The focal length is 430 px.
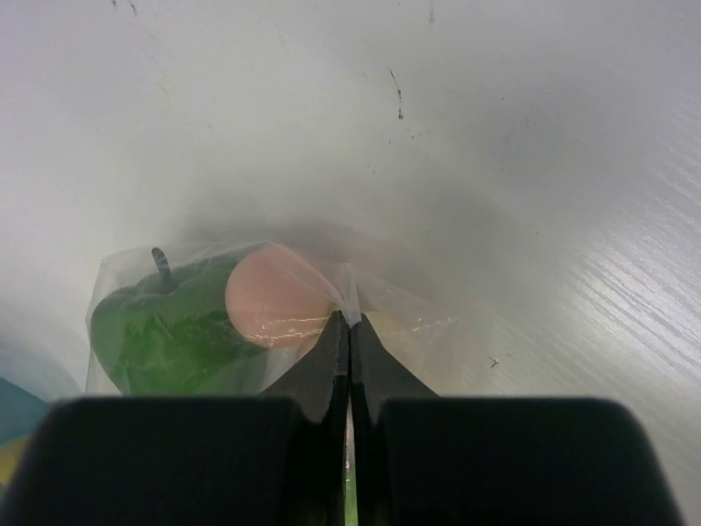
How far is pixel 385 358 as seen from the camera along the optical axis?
0.329ft

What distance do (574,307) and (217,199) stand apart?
195 millimetres

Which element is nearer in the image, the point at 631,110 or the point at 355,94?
the point at 631,110

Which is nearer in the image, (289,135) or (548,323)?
(548,323)

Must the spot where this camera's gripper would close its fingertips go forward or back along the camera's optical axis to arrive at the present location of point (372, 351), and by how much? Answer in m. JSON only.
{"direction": "back", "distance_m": 0.044}

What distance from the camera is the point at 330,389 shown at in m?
0.083

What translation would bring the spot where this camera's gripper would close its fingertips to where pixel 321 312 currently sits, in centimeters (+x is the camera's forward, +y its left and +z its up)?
(1.8, 1.1, 0.2)

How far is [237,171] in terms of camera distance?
0.795 ft

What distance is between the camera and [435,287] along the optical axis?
0.201 metres

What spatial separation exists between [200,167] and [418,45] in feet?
0.462

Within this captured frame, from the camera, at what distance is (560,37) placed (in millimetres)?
168

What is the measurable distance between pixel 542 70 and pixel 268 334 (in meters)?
0.154

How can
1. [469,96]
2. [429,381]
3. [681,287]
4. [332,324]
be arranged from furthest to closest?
[429,381] > [469,96] > [681,287] > [332,324]

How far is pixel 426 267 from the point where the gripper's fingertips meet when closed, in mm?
67

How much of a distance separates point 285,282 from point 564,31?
15.0cm

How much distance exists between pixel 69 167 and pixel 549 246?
1.048 feet

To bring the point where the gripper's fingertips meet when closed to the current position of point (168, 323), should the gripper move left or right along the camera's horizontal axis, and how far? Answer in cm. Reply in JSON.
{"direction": "left", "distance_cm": 8.0}

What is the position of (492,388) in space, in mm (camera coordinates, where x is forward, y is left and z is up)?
(196, -63, -55)

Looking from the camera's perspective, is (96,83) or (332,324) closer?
(332,324)

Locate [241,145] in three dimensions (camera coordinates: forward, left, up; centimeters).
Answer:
(23.9, 6.3, 6.8)

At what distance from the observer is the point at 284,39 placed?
0.220m

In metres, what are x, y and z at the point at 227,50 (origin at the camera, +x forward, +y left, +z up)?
(0.236, 0.071, 0.120)

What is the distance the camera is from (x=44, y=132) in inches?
12.30

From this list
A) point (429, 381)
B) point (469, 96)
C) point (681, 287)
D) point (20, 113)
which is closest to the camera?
point (681, 287)

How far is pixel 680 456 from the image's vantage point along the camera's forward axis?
16.8 cm

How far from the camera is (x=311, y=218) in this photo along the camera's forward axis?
8.86 inches
